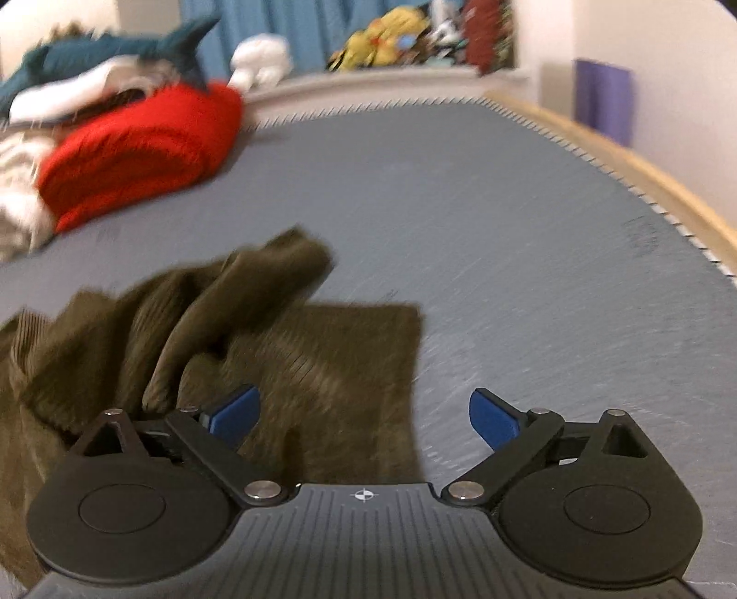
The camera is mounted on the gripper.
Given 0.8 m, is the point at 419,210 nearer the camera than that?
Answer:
yes
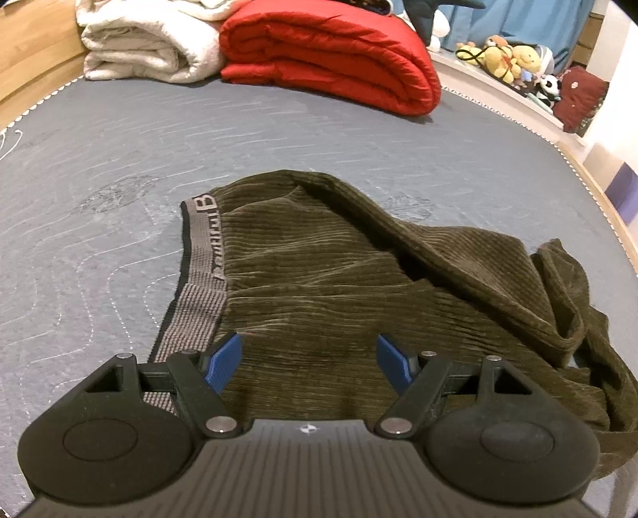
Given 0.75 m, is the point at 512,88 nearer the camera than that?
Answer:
no
